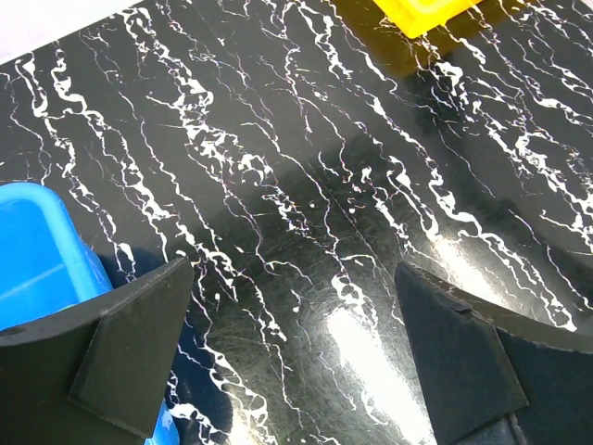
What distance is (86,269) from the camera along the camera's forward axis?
0.946ft

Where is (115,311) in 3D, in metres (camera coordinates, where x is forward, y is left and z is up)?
(0.089, 0.045, -0.021)

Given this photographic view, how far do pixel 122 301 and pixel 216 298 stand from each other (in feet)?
1.059

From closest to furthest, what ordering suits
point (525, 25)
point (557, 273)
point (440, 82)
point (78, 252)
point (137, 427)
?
point (137, 427) → point (78, 252) → point (557, 273) → point (440, 82) → point (525, 25)

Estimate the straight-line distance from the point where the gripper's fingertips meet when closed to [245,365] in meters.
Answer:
0.279

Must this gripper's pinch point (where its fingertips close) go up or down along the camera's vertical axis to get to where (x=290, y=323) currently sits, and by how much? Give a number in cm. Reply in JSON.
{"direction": "down", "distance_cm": 8.9}

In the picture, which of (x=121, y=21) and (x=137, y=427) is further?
(x=121, y=21)

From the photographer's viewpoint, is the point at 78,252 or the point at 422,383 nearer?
the point at 422,383

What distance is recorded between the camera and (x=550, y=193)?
17.94 inches

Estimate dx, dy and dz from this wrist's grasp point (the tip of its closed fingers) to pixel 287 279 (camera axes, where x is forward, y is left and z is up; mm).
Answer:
(268, 10, -42)

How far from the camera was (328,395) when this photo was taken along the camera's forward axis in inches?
15.01

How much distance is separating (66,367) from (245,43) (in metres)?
0.535

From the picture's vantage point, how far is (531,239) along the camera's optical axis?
1.434ft

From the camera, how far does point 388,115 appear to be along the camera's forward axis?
48.5cm

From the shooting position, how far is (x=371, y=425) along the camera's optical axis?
37.4 cm

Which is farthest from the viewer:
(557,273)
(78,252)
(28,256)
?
(557,273)

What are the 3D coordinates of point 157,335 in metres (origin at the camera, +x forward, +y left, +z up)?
(0.114, 0.045, -0.035)

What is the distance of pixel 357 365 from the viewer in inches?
15.38

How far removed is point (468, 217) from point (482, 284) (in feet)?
0.270

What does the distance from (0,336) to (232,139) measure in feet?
1.386

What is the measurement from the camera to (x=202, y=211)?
44.0 cm

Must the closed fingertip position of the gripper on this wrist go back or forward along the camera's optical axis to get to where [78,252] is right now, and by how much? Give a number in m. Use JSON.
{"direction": "forward", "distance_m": 0.143}

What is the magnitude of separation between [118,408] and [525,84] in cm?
60.6

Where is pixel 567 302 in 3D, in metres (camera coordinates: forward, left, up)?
(0.415, -0.313, -0.089)

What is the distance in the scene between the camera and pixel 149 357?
4.29 inches

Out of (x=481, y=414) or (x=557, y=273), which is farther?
(x=557, y=273)
